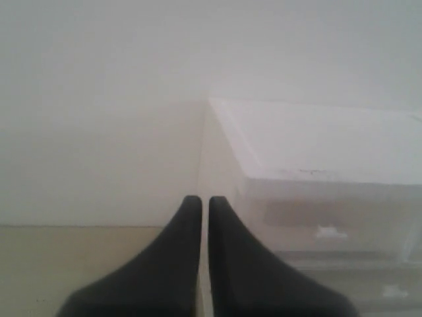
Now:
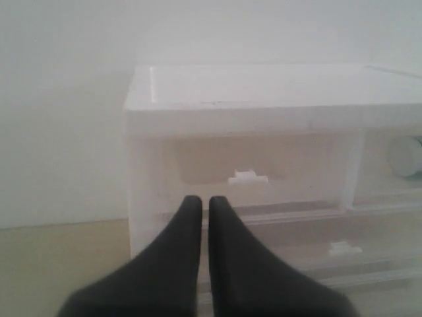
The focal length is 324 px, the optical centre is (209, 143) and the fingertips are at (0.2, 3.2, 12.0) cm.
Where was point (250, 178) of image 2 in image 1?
[332, 234]
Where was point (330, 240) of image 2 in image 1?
[385, 284]
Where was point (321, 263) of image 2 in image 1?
[374, 301]
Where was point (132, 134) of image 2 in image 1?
[249, 195]
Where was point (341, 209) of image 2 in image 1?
[398, 261]
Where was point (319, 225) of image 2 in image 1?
[378, 272]
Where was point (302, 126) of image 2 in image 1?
[382, 199]
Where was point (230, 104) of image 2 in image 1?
[326, 176]
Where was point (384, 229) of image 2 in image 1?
out of view
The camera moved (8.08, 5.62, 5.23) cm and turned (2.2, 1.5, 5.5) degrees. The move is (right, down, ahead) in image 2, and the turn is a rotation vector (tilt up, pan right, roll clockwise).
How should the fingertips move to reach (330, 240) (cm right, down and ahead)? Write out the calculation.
Same point in image 1: (385, 284)
Lens distortion: small
Without the rotation = (385, 284) rotated by (-2.2, -1.5, -5.5) degrees = (390, 280)
Shift in x = 390 - 330 = 60 px
Pixels from centre = 390 - 209 = 181 px
Depth = (focal length × move right - pixels from centre × move ahead) / shift = (324 × 8.08 - 181 × 5.23) / 60 = (2617.92 - 946.63) / 60 = 1671.29 / 60 = 27.9 cm
Right of the camera ≈ 10.2 cm
Down from the camera ≈ 8.2 cm
From the fingertips = (right, down, depth) - fingertips = (10.2, 8.2, 27.9) - (0.2, 3.2, 12.0) = (10.0, 5.0, 15.9) cm
Would closing now pinch that exact spot? no
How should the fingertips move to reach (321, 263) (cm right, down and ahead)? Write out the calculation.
Same point in image 1: (374, 301)
Lens distortion: small
Without the rotation = (374, 301) rotated by (-2.2, -1.5, -5.5) degrees = (381, 298)
Shift in x = 381 - 321 = 60 px
Pixels from centre = 381 - 209 = 172 px
Depth = (focal length × move right - pixels from centre × move ahead) / shift = (324 × 8.08 - 172 × 5.23) / 60 = (2617.92 - 899.56) / 60 = 1718.36 / 60 = 28.6 cm
Right of the camera ≈ 9.8 cm
Down from the camera ≈ 10.4 cm
From the fingertips = (right, down, depth) - fingertips = (9.8, 10.4, 28.6) - (0.2, 3.2, 12.0) = (9.6, 7.2, 16.6) cm
Would closing now pinch that exact spot? no
